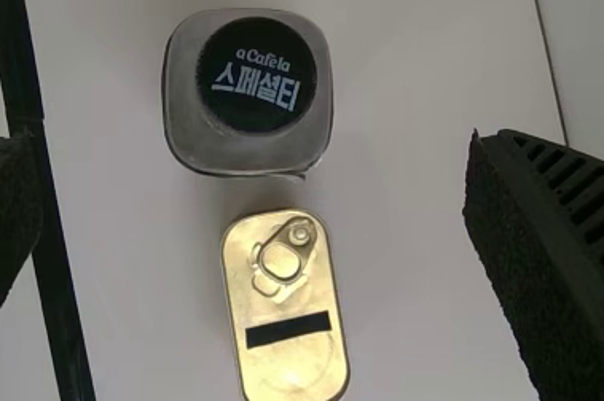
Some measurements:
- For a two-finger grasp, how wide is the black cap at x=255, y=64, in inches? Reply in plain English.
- The black cap at x=255, y=64 is roughly 1.5 in across.
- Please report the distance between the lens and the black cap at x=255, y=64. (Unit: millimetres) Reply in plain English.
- The distance between the lens and the black cap at x=255, y=64 is 198 mm.
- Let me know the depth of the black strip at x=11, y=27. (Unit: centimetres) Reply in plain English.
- The black strip at x=11, y=27 lies at roughly 34.8 cm from the camera.
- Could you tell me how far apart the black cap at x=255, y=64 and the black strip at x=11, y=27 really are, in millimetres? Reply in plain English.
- The distance separating the black cap at x=255, y=64 and the black strip at x=11, y=27 is roughly 212 mm.
